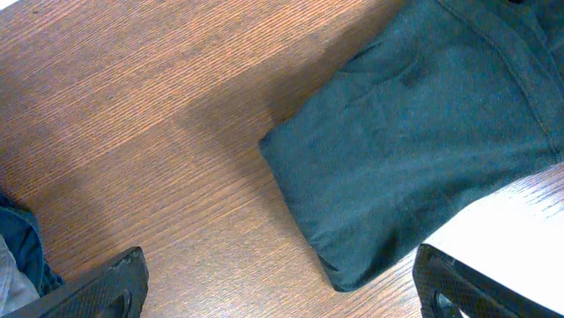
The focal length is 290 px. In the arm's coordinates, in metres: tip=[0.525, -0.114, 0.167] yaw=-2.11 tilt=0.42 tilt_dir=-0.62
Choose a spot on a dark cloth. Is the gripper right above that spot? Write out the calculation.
Dark cloth: pixel (18, 221)
Where the gripper would land: (274, 188)
Offset right in the image ≈ -0.215 m
Offset up in the image ≈ -0.028 m
Image right, in the arm's axes = (cos(yaw), sin(yaw)) = (cos(-2.11), sin(-2.11)) = (-0.513, -0.858)
Image up, in the arm's axes = (-sin(yaw), cos(yaw)) = (0.858, -0.513)
Move = offset right × image right + offset up × image up = -0.215 × (-0.513, -0.858) + (-0.028) × (0.858, -0.513) = (0.086, 0.199) m
Target = tip + move = (0.525, -0.114) + (0.086, 0.199) = (0.611, 0.085) m
Length of the move = √(0.086² + 0.199²) = 0.217 m
Lined up (within 0.02 m)? 0.217 ≥ 0.02, so no
